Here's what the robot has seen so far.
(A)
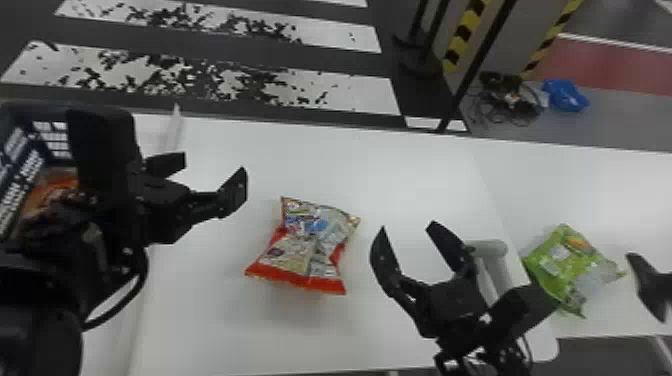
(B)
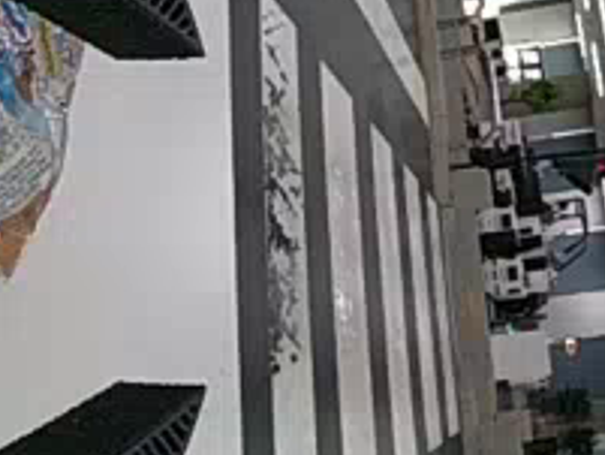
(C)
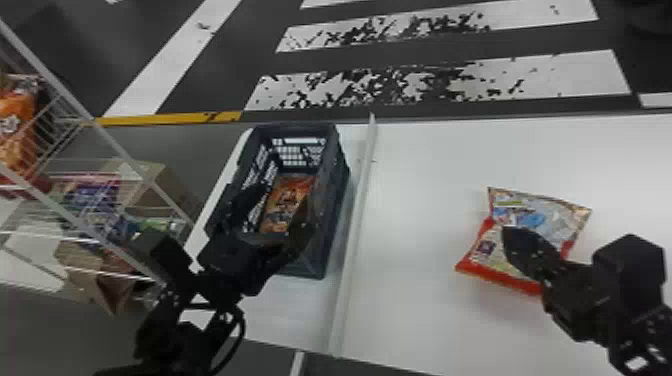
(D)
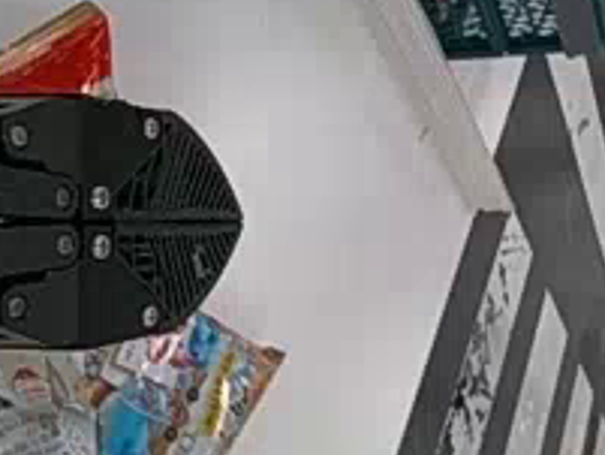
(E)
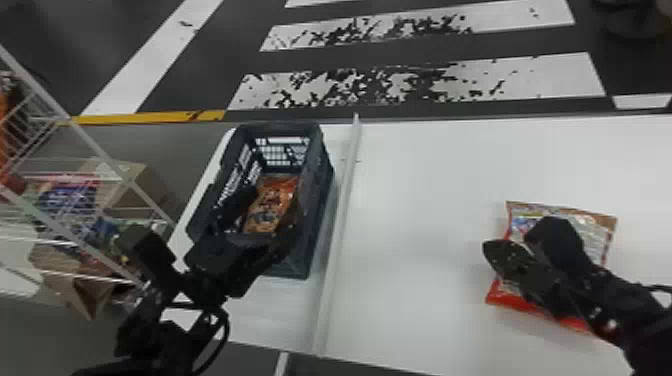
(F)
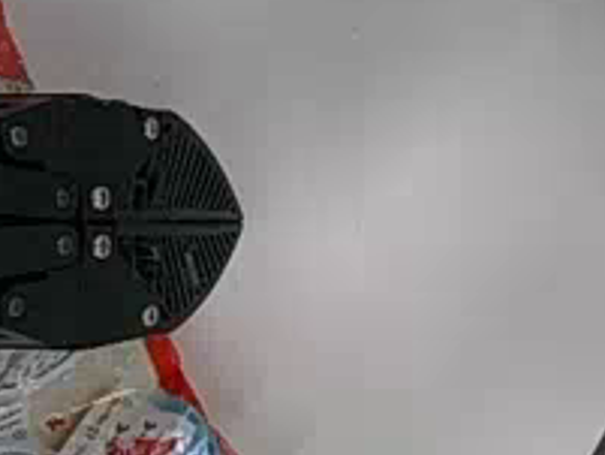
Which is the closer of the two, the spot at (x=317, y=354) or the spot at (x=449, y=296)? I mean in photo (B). The closer one is the spot at (x=317, y=354).
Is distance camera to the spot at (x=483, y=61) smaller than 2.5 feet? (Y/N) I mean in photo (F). Y
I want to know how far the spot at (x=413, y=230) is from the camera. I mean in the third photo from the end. The camera is 2 feet from the spot at (x=413, y=230).
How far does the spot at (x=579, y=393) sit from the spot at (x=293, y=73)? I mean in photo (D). It's about 13 feet.
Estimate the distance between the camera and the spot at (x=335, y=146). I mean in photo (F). I'd say 1 foot.
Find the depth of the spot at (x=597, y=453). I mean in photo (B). The depth is 41 feet.
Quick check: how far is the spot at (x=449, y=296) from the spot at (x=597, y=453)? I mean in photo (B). ~27 feet
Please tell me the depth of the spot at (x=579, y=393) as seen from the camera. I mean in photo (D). Somewhere near 13 feet.
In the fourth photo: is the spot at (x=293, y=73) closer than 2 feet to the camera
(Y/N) Y
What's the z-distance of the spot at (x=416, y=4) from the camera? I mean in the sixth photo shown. Somewhere near 1 foot.
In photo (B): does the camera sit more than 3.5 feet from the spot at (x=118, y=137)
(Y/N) N
